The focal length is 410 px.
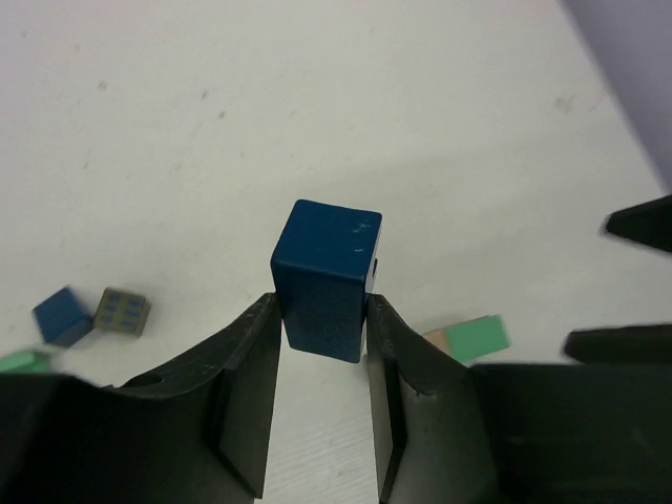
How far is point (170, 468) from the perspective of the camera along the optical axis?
6.0cm

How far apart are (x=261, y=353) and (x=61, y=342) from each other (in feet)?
0.847

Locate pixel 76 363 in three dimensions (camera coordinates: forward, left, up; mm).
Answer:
(305, 201, -82)

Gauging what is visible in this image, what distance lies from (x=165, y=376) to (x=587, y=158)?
59.8 centimetres

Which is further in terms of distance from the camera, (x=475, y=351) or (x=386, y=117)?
(x=386, y=117)

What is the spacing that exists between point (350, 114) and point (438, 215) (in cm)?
14.5

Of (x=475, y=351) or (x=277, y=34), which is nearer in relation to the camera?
(x=475, y=351)

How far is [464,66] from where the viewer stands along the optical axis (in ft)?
1.693

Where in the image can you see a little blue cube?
(62, 316)

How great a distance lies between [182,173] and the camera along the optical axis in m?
0.371

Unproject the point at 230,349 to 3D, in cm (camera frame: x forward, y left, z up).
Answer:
(9.3, 2.5, -2.1)

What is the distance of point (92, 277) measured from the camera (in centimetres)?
32.6

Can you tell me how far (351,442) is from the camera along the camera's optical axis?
1.139 feet

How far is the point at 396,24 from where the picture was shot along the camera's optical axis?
503 mm

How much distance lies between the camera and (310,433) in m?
0.340

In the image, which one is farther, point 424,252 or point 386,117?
point 386,117

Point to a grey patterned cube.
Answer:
[122, 311]

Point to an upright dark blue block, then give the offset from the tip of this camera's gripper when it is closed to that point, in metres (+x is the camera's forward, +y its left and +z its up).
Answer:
(327, 275), offset (-0.034, -0.004, 0.019)

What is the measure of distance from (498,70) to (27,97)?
522 millimetres

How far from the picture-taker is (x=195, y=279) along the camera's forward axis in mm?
348
